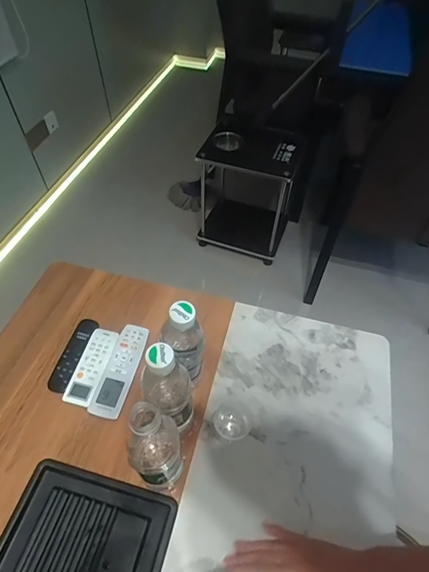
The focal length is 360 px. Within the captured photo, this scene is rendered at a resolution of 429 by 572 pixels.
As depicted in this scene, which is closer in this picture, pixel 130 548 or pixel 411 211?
pixel 130 548

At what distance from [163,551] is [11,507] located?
0.731ft

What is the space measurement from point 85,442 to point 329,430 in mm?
384

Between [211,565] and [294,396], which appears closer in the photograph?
[211,565]

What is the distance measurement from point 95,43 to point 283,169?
1701 mm

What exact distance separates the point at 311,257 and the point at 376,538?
154.6cm

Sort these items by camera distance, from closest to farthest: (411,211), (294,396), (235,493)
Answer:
(235,493) → (294,396) → (411,211)

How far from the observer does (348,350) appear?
654 millimetres

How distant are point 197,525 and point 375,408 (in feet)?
1.091

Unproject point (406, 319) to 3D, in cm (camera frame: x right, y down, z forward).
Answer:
(96.5, 16.7, 179.7)

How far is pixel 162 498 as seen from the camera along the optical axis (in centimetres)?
50.3

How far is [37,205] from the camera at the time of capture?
6.759 feet

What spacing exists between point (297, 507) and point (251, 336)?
0.280 metres

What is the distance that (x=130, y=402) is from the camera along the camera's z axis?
0.576 meters

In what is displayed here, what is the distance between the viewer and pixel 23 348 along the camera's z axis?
2.115 ft

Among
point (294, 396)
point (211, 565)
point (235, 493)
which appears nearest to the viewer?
point (211, 565)

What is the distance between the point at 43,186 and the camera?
2034mm

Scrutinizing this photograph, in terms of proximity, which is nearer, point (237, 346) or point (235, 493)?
point (235, 493)

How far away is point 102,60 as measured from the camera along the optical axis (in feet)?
7.671

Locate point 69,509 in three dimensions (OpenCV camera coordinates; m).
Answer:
(-0.201, 0.310, 0.494)

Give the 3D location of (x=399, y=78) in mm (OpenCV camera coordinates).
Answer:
(697, -782, 1343)

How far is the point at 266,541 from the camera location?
475 mm

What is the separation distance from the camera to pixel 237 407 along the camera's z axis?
0.587 meters
